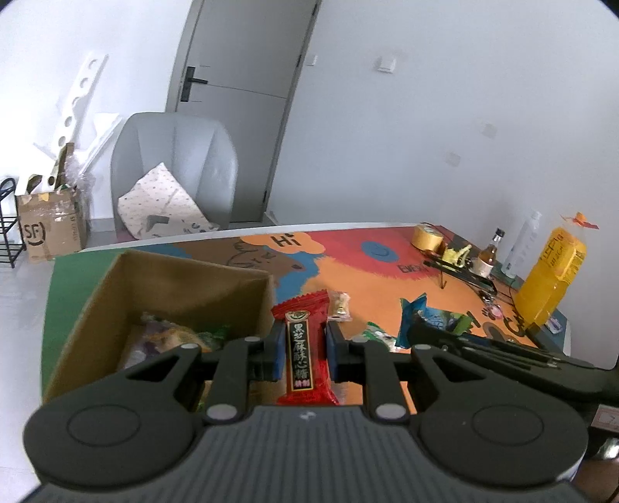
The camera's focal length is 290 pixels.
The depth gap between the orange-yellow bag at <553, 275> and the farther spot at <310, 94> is 123cm.
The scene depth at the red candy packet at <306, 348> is 13cm.
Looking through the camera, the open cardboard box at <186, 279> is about 27cm away.
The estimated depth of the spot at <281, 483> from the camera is 4cm.
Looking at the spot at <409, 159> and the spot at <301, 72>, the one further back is the spot at <301, 72>.
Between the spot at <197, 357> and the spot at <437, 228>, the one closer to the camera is the spot at <197, 357>.
